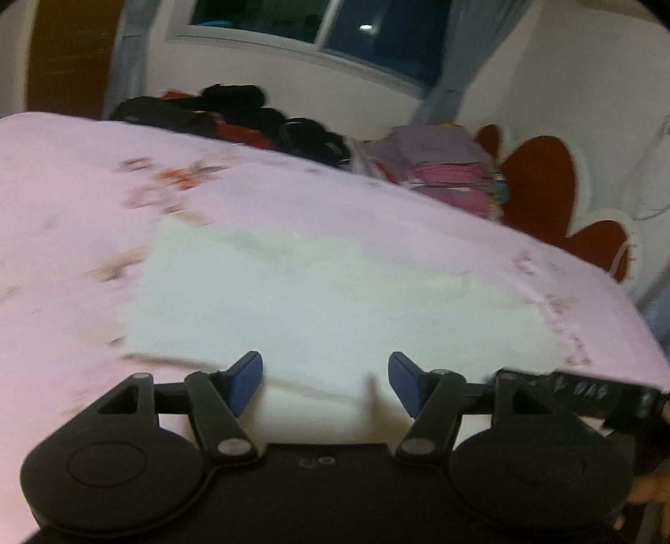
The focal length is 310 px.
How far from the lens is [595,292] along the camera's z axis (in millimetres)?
550

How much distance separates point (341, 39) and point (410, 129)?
694 mm

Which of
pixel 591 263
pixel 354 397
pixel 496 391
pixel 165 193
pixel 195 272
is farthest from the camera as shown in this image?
pixel 591 263

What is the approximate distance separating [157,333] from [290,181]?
0.267m

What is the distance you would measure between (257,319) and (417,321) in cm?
13.8

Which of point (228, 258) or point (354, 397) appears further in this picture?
point (228, 258)

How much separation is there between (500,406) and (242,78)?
1.924 m

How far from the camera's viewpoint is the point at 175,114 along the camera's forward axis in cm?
86.5

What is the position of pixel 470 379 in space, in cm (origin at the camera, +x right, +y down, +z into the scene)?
(12.0, 8.0, 23.3)

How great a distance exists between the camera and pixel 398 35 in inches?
54.67

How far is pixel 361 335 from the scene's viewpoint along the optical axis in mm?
232

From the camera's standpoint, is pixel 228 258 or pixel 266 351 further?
pixel 228 258

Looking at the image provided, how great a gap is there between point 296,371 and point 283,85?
5.958 feet

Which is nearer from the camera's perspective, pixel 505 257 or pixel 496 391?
pixel 496 391

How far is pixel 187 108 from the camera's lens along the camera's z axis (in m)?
1.035

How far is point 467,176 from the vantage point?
50.20 inches

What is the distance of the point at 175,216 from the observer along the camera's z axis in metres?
0.260

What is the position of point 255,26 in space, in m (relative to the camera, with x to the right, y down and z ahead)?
(-0.414, -1.483, 1.300)

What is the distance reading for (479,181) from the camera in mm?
1279

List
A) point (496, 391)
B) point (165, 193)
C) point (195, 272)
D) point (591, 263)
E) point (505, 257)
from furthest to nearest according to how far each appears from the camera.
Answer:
point (591, 263)
point (505, 257)
point (165, 193)
point (195, 272)
point (496, 391)

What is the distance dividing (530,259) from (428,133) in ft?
4.193

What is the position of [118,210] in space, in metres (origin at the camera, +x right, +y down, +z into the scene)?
(-0.197, -0.069, 0.239)

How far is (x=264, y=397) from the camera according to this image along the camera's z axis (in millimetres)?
172
